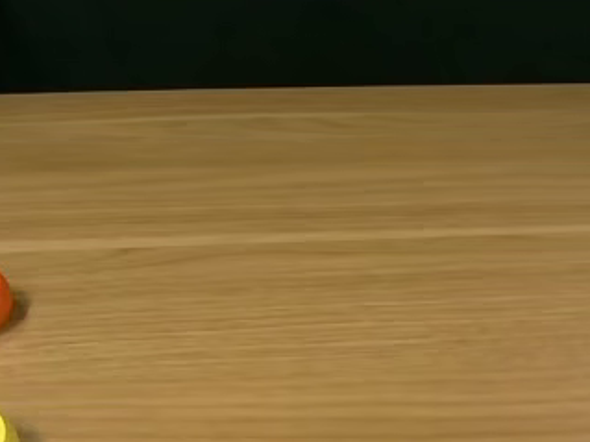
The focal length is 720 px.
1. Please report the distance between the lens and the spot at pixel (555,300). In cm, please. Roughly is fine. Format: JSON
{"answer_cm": 38}
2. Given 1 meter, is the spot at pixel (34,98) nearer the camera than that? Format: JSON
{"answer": true}
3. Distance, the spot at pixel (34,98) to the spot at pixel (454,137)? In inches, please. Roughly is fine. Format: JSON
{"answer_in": 13}
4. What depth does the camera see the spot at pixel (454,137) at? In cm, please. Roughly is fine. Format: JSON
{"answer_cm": 54}
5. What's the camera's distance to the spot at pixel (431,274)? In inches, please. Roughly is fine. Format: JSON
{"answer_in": 16}
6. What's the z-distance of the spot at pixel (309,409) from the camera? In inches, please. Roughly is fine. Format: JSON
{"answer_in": 12}
